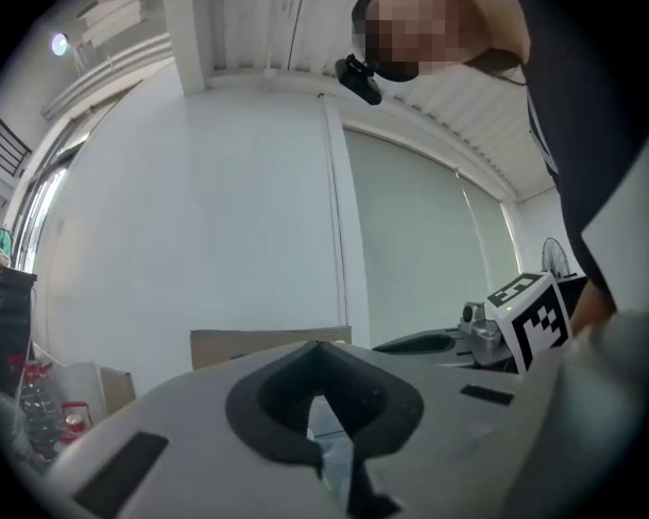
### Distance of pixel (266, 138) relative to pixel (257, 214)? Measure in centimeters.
That's roughly 53 centimeters.

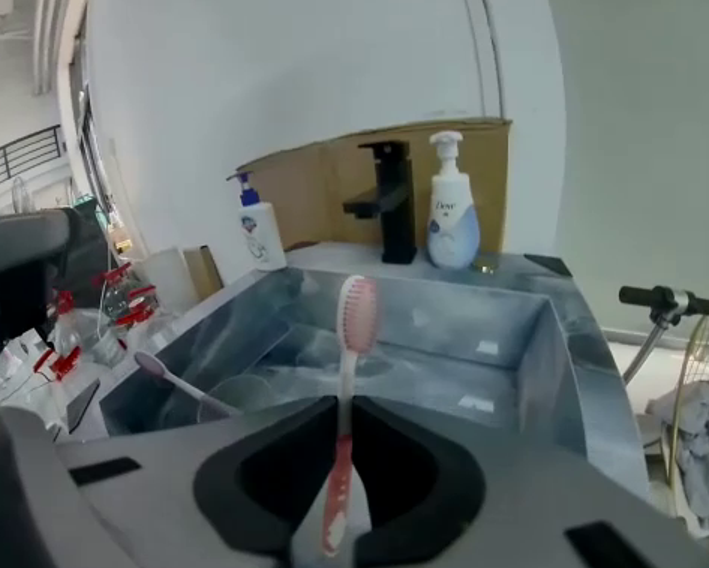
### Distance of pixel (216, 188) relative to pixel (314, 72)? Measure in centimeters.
That's roughly 46 centimeters.

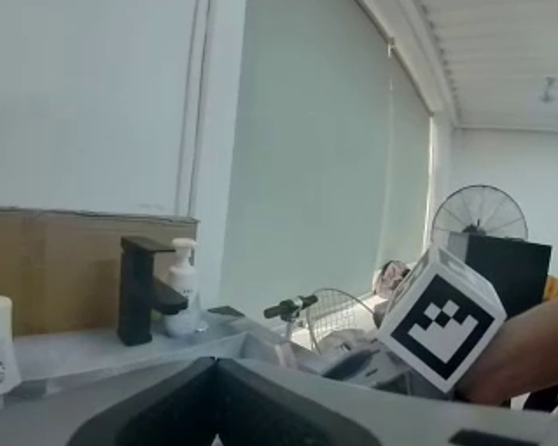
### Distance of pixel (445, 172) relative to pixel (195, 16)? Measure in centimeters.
That's roughly 387 centimeters.

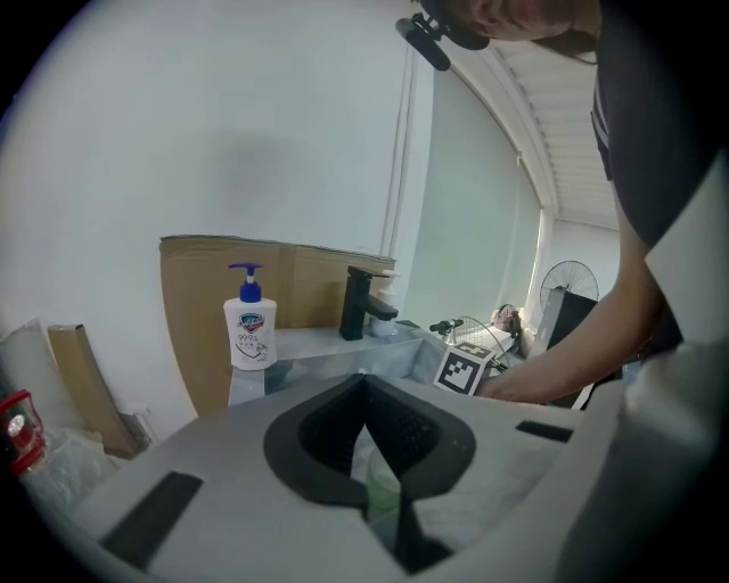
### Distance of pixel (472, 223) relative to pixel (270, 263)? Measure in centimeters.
That's roughly 133 centimeters.

